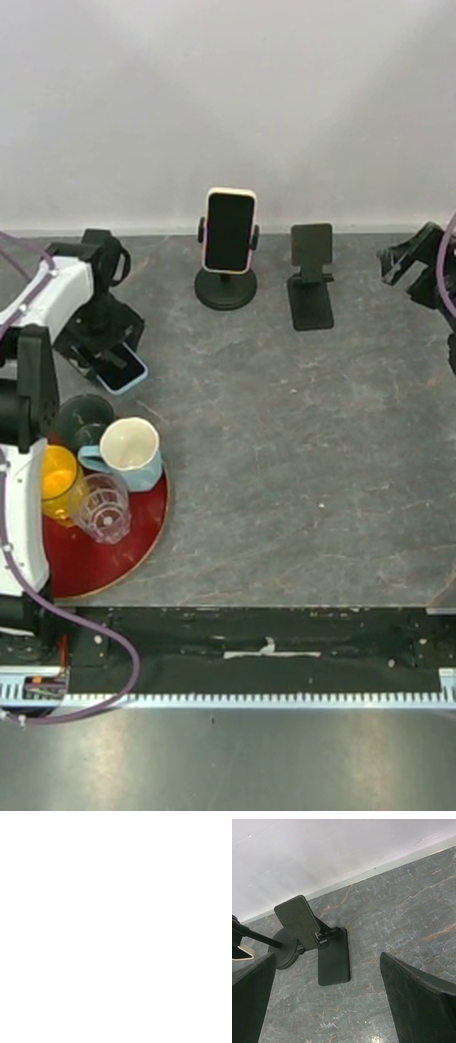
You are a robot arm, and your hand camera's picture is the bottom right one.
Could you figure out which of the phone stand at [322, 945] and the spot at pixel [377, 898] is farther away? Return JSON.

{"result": "spot at pixel [377, 898]"}

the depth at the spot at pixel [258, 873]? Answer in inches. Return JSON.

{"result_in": 17.9}

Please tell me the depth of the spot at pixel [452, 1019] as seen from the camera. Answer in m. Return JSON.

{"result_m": 0.066}

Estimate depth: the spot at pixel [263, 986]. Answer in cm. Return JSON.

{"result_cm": 11.8}

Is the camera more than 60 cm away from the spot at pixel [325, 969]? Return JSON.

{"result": false}

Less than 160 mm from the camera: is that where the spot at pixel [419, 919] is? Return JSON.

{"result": false}

